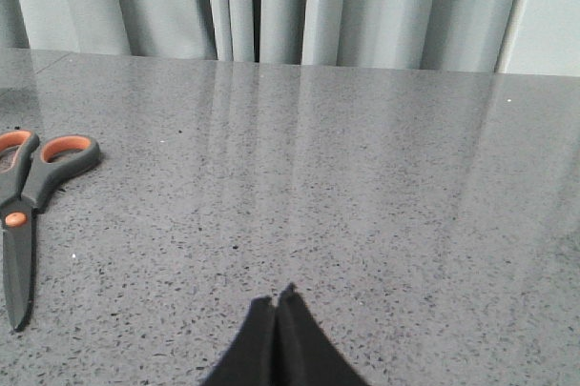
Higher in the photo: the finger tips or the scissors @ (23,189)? the scissors @ (23,189)
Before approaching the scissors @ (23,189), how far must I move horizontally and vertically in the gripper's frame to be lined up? left 152 millimeters, down 21 millimeters
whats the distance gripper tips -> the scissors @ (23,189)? 232 millimeters
